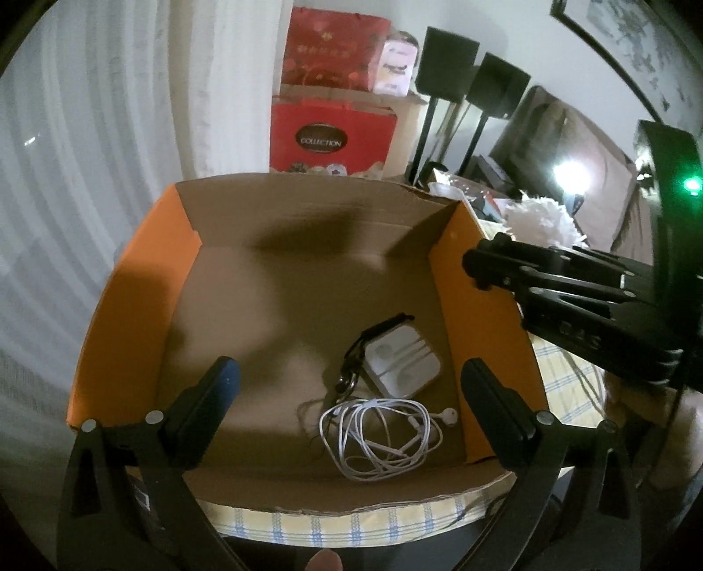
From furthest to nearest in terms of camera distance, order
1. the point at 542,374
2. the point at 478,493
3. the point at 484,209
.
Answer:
the point at 484,209 > the point at 542,374 > the point at 478,493

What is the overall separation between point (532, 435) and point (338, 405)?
151 mm

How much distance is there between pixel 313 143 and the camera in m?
0.56

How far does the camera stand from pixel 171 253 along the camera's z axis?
0.22 meters

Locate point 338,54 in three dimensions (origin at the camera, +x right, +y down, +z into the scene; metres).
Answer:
(-0.024, -0.514, 0.447)

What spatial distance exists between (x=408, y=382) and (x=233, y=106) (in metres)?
0.39

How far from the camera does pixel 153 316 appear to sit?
19.2 cm

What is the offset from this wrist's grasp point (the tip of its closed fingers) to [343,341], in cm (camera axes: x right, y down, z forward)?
(-0.5, 1.7, 11.2)

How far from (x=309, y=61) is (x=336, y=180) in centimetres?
46.0

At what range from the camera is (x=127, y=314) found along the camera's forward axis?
0.511 ft

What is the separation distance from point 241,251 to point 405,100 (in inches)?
22.81

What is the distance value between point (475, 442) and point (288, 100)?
0.67m

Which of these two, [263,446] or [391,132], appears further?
[391,132]

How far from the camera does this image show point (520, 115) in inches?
31.98

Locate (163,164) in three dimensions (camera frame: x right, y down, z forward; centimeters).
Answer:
(-22.5, -14.5, 24.9)

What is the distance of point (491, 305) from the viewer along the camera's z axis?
19.7 centimetres

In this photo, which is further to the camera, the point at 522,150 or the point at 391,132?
the point at 522,150

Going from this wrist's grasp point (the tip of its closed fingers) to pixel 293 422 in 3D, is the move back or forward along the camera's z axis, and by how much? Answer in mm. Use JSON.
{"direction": "forward", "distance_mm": 61}

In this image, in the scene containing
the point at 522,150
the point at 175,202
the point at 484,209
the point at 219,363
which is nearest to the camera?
the point at 219,363

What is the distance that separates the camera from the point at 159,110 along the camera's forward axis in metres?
0.20

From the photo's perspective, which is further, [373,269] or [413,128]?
[413,128]

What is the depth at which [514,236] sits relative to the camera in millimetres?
290

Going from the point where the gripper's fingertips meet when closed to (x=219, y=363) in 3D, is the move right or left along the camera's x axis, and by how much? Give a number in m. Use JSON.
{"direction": "left", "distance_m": 0.051}

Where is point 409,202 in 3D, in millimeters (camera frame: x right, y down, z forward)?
(61, -83, 262)

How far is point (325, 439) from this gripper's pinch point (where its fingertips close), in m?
0.09

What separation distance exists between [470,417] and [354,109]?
586mm

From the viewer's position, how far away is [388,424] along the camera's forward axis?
19.8cm
